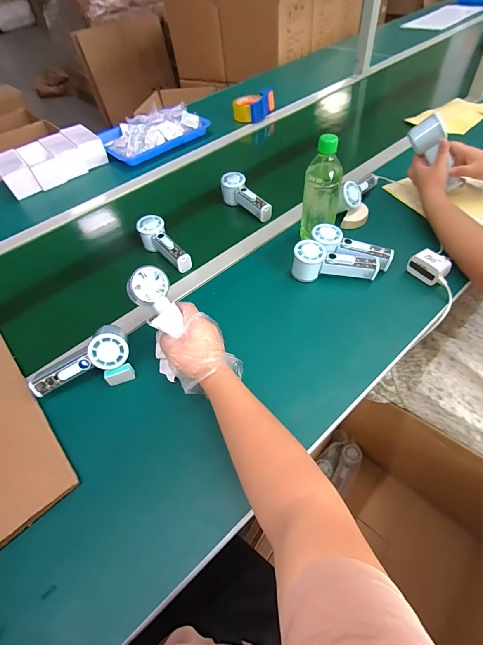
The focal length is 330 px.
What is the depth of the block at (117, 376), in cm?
52.5
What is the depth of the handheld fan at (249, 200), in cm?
79.1
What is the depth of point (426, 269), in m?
0.588
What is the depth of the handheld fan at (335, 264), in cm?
61.6
